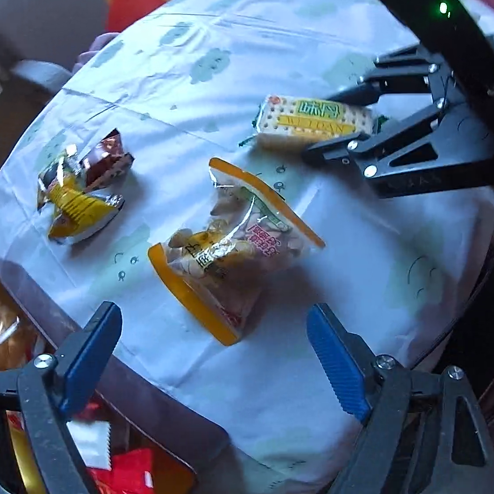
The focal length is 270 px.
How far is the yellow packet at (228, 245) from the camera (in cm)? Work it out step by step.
True span ≈ 8.1 cm
Edges: (179, 300), (276, 193)
Apparent span = √((276 - 179)² + (300 - 193)²) = 144 px
Depth = focal length × true span / apparent span = 270 × 8.1 / 144 = 15.2 cm
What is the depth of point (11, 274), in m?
0.196
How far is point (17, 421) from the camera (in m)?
0.147
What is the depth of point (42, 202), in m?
0.233
